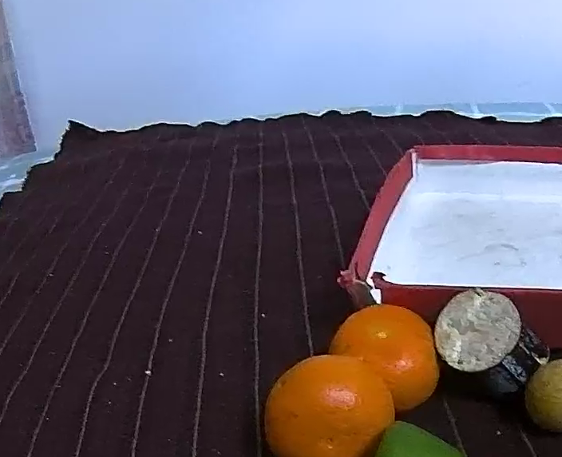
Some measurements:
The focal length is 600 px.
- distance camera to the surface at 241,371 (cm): 26
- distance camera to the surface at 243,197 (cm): 47
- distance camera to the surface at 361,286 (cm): 24
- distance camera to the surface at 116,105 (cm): 113
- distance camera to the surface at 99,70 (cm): 112
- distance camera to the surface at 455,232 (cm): 35
